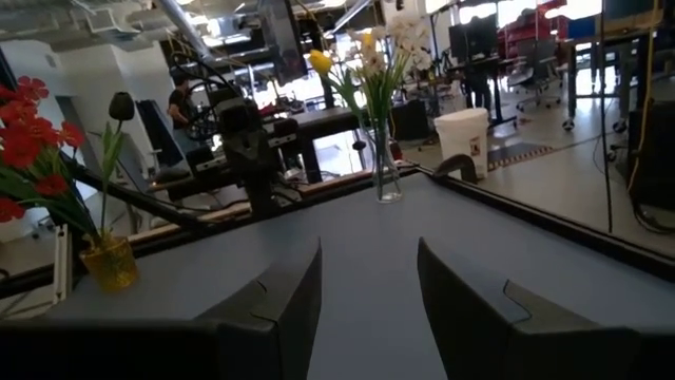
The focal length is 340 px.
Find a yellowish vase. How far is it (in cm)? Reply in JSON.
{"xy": [109, 260], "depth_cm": 56.3}
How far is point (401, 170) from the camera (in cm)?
83.4
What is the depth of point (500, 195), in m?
0.564
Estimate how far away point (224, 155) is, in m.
0.568
